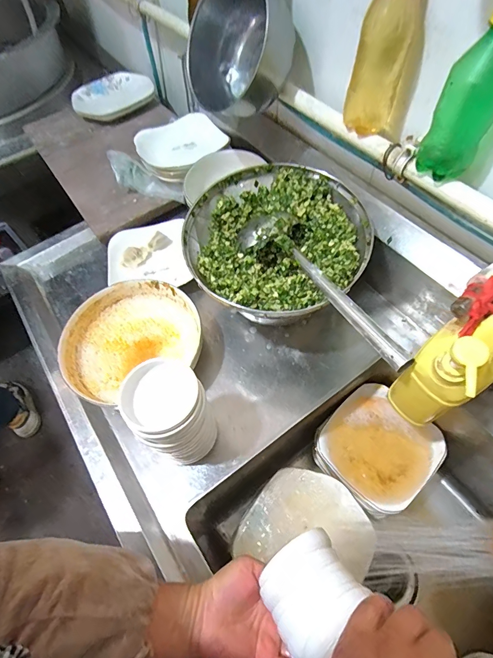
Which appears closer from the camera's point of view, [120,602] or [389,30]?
[120,602]

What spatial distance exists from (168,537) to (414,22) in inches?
27.17

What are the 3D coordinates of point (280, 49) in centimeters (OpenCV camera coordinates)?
(4.8, -39.8, 49.8)

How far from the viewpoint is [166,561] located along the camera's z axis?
442 mm

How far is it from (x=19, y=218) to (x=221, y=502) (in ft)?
3.471

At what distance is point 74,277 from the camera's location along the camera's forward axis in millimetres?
716

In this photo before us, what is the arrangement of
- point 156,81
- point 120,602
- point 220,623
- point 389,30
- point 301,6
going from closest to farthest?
point 120,602 → point 220,623 → point 389,30 → point 301,6 → point 156,81

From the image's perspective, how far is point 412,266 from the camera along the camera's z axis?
541 millimetres

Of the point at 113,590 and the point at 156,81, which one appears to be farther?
the point at 156,81

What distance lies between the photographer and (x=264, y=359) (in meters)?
0.586

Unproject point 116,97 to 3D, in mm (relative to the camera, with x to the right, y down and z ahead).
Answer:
(-383, -679, 1026)

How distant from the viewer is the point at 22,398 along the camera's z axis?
1.418 meters

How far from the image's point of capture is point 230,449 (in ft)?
1.695

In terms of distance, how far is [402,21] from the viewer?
38.7cm

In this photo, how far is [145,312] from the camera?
0.630 metres

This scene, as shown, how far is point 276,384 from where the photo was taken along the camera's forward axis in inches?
22.28

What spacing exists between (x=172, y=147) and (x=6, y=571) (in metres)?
0.801

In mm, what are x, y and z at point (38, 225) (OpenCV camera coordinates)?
(-695, -346, 1168)

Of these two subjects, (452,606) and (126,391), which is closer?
(126,391)

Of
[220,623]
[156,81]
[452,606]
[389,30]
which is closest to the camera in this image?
[220,623]

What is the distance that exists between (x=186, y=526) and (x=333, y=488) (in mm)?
267

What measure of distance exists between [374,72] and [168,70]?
846 millimetres

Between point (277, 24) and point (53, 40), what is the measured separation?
871mm
